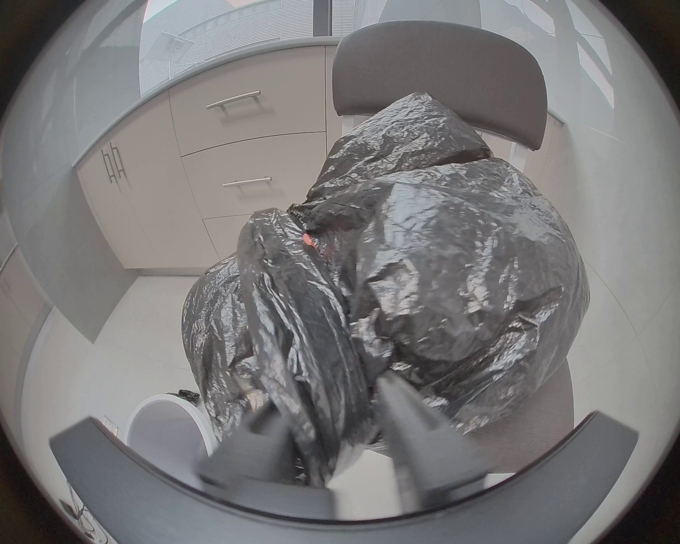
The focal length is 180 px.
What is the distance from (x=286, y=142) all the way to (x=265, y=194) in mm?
163

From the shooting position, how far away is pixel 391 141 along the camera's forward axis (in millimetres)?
196

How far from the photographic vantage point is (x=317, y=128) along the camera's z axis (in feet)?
1.255

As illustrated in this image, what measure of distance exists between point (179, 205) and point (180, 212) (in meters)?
0.027

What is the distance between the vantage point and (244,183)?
0.464 m

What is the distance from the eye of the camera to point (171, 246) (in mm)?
608

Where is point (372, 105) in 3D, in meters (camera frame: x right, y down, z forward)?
(0.060, -0.299, 0.256)

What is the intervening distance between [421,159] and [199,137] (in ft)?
1.885

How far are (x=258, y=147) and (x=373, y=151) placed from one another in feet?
1.222

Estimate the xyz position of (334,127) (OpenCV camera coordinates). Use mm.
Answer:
(-11, -357, 382)

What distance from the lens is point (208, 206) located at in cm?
51.0

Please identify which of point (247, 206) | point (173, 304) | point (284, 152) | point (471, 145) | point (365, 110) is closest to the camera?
point (471, 145)

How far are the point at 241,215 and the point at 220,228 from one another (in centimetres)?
10.6

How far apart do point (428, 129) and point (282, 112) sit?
0.367m

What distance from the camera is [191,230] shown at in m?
0.564

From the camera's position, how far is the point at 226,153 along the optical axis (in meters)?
0.405

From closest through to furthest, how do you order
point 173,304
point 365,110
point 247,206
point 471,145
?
point 471,145 → point 365,110 → point 247,206 → point 173,304

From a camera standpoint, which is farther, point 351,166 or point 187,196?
point 187,196

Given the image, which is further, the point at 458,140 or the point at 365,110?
the point at 365,110

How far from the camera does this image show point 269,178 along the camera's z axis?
45.6 cm

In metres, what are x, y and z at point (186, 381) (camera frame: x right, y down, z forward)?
(-0.503, 0.358, 0.435)

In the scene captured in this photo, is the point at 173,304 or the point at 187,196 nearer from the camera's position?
the point at 187,196

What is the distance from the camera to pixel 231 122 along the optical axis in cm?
35.1
